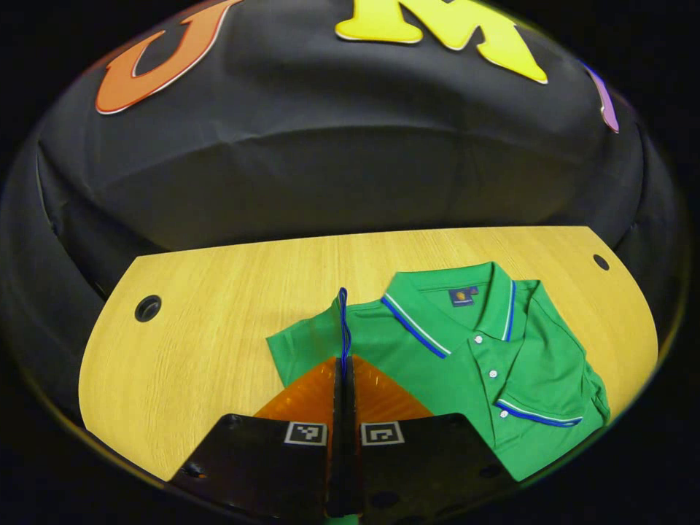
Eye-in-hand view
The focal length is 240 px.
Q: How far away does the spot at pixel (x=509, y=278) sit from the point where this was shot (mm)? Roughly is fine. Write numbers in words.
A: two hundred forty-eight millimetres
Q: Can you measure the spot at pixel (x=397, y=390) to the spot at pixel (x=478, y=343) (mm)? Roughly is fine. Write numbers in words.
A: one hundred forty-one millimetres
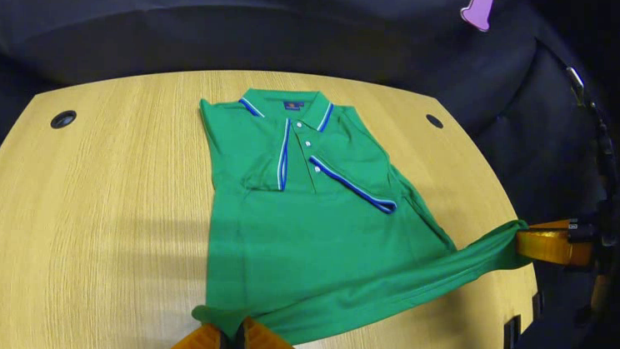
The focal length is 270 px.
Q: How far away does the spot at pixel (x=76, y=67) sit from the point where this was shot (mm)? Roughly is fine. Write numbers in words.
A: three hundred fifty-nine millimetres
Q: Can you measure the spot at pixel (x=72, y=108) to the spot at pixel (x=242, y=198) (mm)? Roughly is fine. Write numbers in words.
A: four hundred eighteen millimetres
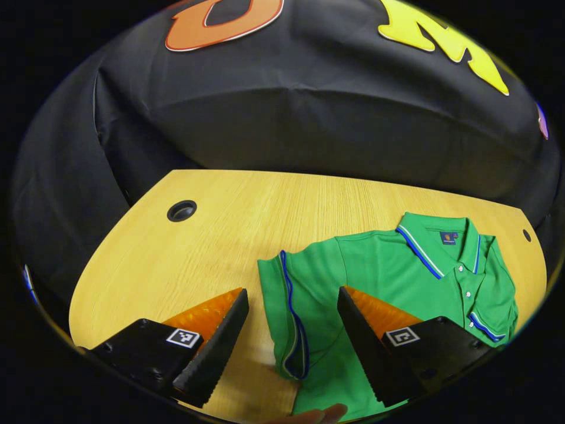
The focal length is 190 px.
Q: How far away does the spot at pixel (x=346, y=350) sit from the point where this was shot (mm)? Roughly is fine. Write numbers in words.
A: one hundred twelve millimetres
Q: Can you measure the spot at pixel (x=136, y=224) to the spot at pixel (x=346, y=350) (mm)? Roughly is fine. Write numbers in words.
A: three hundred fifty-four millimetres
